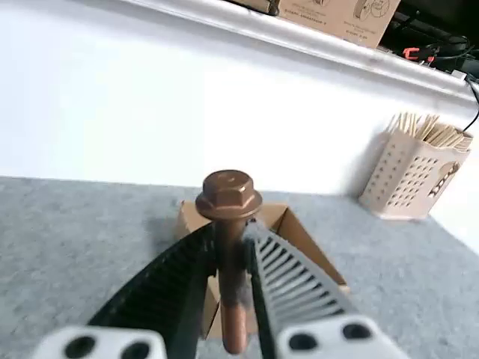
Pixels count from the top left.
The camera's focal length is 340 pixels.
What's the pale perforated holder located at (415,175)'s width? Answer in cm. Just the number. 13
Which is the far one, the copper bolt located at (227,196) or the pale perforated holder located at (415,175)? pale perforated holder
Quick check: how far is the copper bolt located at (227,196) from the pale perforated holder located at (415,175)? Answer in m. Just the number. 0.57
